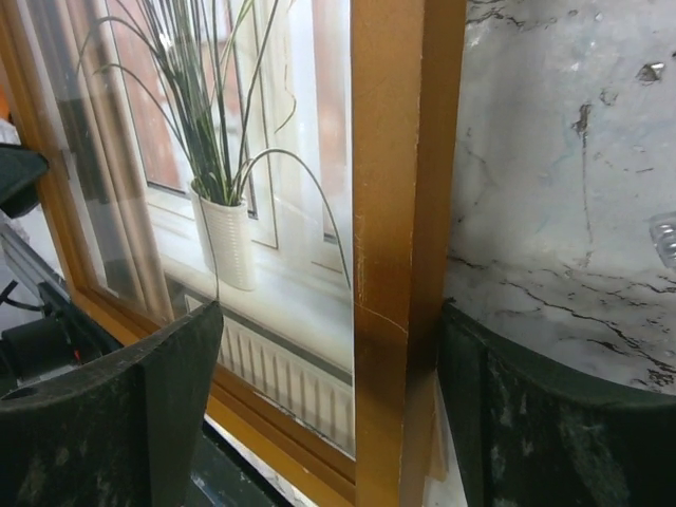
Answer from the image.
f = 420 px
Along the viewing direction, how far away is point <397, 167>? about 102 millimetres
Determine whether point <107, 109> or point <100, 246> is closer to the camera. point <107, 109>
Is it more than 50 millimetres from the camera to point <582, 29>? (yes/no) yes
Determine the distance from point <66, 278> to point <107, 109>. about 187 millimetres
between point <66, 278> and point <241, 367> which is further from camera point <66, 278>
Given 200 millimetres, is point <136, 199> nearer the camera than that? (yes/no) no
